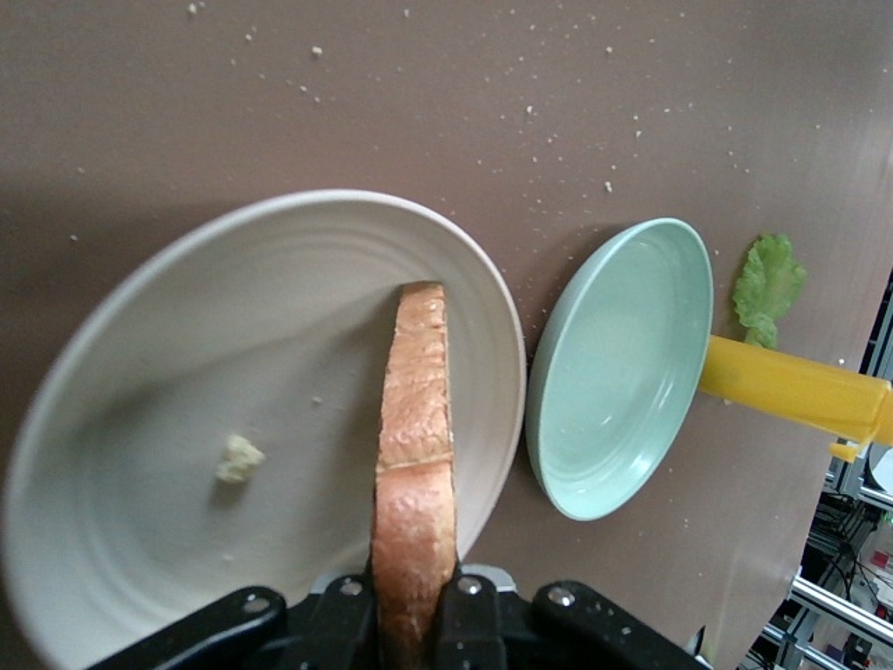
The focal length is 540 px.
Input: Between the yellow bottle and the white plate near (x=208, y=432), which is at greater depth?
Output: yellow bottle
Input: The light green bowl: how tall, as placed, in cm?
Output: 2.6
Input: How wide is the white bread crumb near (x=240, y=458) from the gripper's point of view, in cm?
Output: 1.3
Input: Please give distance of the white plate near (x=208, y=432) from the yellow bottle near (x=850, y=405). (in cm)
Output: 39.9
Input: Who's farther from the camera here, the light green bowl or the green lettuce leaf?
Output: green lettuce leaf
